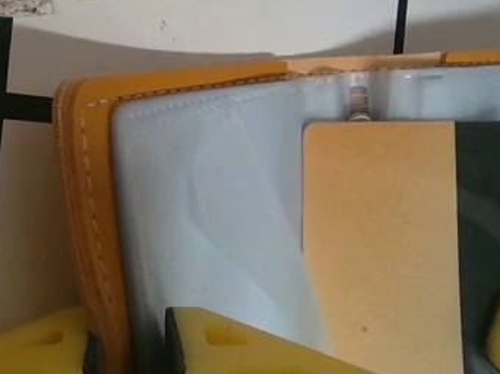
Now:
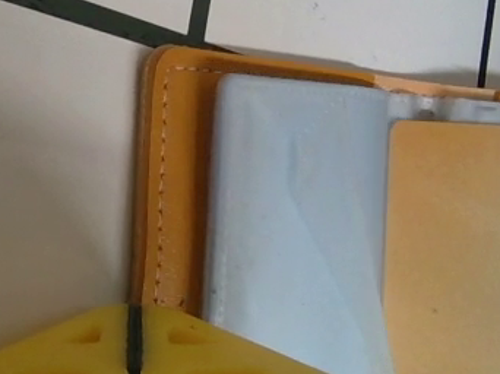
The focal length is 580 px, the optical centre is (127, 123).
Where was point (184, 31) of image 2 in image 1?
out of view
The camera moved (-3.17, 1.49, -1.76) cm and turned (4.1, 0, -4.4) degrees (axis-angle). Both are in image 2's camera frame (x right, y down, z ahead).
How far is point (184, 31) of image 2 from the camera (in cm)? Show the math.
Match in image 1: out of view, so can't triangulate
Depth: about 10.2 cm
